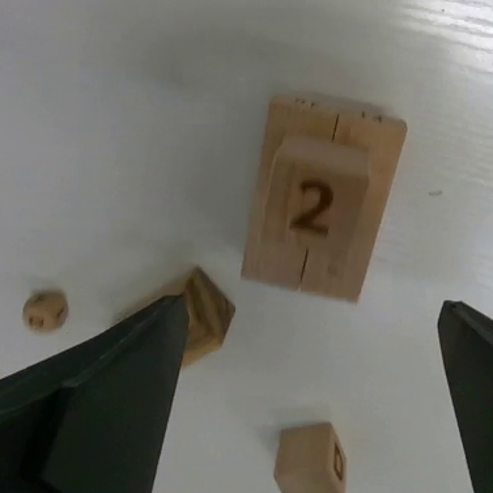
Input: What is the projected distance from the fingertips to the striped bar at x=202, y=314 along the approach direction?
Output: That'd be 1.6 inches.
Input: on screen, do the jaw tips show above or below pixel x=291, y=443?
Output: In the 2D image, the jaw tips are above pixel x=291, y=443.
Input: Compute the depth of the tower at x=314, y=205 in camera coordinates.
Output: It's 6.6 inches away.
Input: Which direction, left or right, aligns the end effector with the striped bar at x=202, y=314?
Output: Easy: left.
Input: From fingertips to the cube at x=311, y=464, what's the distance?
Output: The gap is 5.7 inches.
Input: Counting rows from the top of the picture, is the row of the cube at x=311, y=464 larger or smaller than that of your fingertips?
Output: The row number is larger for the cube at x=311, y=464.
